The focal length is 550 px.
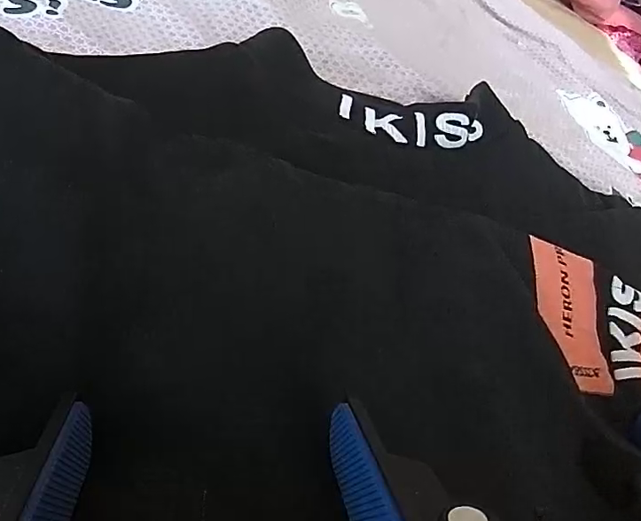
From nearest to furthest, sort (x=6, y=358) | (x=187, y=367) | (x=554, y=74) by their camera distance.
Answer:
(x=6, y=358) < (x=187, y=367) < (x=554, y=74)

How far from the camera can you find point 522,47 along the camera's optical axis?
19.50 inches

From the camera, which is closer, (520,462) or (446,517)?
(446,517)

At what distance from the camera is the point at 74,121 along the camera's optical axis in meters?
0.147

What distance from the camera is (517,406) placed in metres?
0.162

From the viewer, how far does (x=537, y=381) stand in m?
0.172

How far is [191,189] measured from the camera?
0.521 ft

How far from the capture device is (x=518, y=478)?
0.144 metres

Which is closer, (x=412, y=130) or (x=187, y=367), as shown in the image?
(x=187, y=367)

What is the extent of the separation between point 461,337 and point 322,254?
0.174 feet

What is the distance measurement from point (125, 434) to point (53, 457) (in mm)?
27

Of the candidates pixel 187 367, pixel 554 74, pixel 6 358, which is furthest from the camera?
pixel 554 74

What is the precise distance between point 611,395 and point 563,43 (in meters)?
0.487

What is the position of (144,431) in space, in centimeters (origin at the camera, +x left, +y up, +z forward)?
(3.8, -3.8, 11.3)

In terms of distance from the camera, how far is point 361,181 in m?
0.215

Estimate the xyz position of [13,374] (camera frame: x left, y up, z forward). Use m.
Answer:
(0.065, -0.024, 0.101)

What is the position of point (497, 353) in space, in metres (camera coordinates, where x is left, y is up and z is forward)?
(-0.060, -0.030, 0.174)

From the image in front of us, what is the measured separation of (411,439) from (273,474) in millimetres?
43

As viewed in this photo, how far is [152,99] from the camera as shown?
18.8cm

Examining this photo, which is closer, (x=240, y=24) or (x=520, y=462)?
(x=520, y=462)

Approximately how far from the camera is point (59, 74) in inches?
6.10

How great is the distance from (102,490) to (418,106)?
22.8 centimetres

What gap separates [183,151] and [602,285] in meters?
0.195
